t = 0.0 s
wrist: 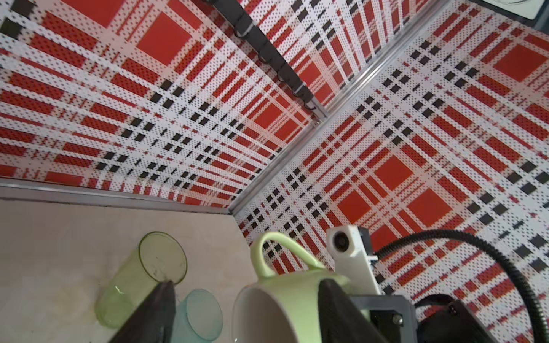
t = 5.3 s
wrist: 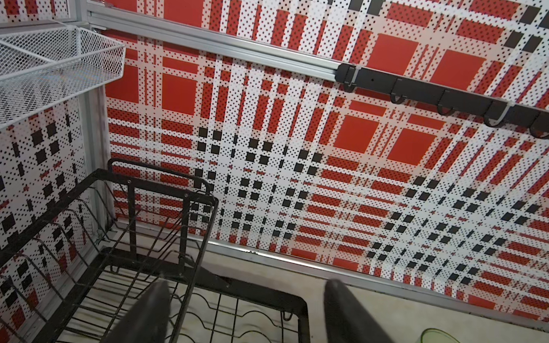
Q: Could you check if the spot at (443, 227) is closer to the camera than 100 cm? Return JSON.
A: {"answer": true}
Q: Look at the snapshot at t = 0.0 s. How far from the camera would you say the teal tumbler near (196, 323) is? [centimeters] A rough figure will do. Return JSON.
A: {"answer_cm": 41}
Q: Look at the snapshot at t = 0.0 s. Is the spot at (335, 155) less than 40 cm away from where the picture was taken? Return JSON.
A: {"answer": false}
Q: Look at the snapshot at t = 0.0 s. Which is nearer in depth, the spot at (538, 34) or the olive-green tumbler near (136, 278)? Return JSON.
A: {"answer": "olive-green tumbler near (136, 278)"}
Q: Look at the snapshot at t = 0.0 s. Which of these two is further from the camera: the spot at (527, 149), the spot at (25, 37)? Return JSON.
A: {"answer": "spot at (527, 149)"}
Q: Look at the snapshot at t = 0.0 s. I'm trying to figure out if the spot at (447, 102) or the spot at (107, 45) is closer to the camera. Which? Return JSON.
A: {"answer": "spot at (107, 45)"}
